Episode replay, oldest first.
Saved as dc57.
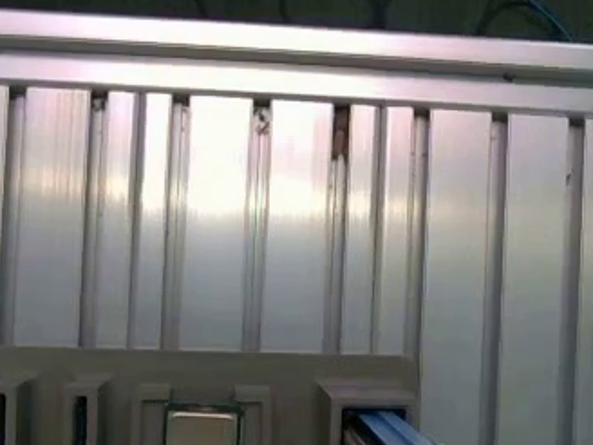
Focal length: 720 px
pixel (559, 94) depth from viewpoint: 37.4 cm
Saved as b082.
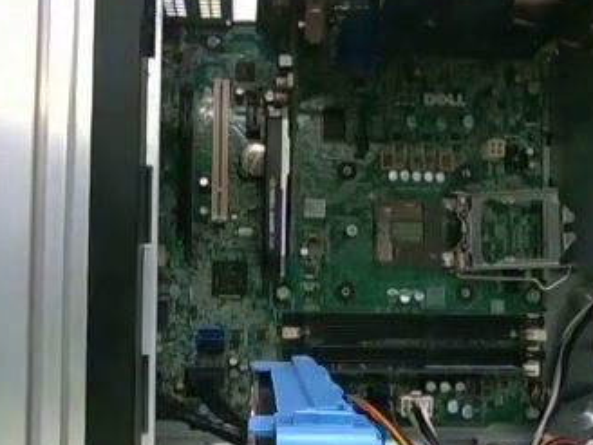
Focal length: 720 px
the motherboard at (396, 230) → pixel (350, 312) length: 5.8 cm
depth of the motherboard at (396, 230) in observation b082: 44.8 cm
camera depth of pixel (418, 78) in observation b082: 46.1 cm
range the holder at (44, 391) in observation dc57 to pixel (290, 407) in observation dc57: 11.7 cm
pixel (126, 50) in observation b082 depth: 28.9 cm
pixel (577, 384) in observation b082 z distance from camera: 45.8 cm
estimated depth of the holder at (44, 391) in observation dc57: 33.0 cm
